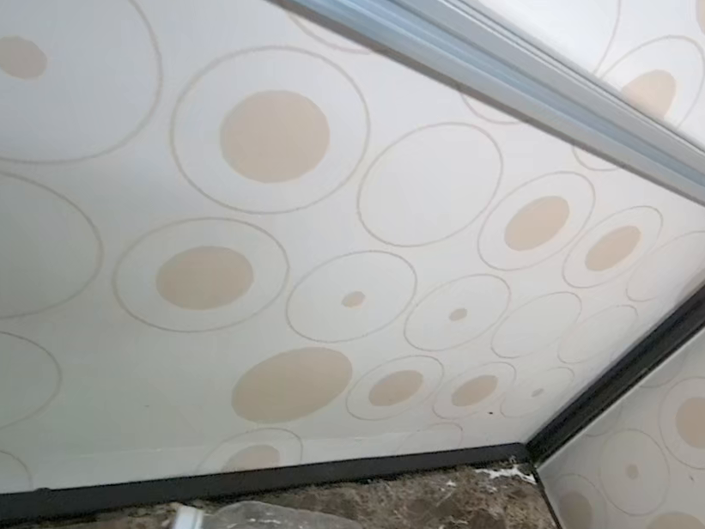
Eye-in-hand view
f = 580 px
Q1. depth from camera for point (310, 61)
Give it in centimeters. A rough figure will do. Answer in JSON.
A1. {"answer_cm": 31}

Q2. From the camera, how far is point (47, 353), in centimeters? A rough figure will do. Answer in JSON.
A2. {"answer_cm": 41}

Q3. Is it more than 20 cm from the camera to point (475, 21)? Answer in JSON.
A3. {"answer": true}

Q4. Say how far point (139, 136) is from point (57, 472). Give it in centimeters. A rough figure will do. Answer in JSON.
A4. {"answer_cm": 30}

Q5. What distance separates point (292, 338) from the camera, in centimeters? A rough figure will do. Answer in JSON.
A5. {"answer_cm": 48}

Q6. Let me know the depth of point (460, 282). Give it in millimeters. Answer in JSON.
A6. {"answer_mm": 483}

